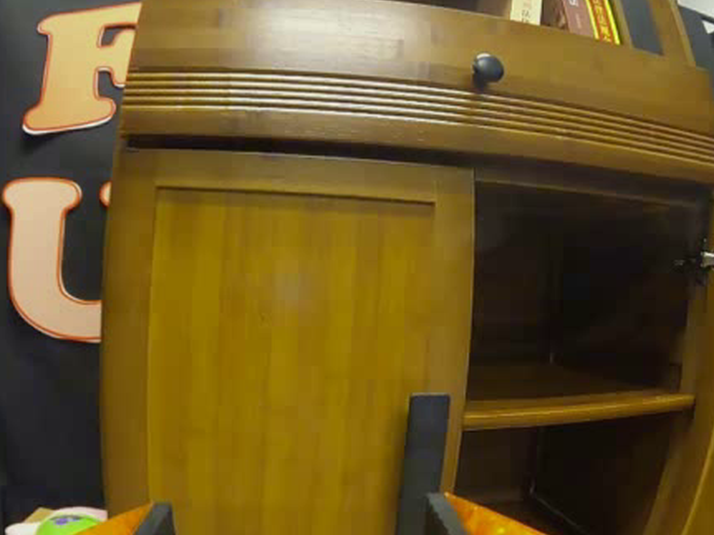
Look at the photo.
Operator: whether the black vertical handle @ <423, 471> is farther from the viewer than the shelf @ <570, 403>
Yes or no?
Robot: No.
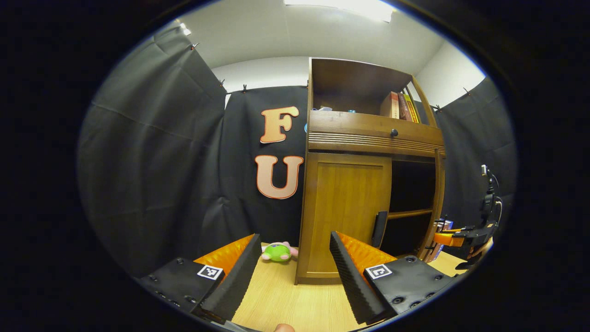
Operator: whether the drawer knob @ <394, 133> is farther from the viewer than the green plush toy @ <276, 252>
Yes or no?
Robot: No.
